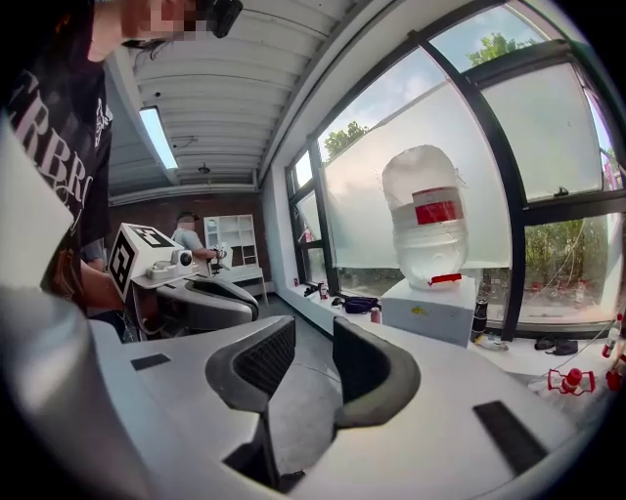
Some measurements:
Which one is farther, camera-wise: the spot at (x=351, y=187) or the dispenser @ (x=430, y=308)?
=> The spot at (x=351, y=187).
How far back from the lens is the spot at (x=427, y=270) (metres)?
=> 0.408 metres.
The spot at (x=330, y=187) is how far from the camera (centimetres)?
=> 172.8 centimetres.
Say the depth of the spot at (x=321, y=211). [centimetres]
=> 183.3 centimetres.
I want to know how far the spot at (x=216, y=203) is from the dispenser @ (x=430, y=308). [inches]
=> 144.1 inches.
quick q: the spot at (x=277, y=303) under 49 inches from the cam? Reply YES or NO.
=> NO.
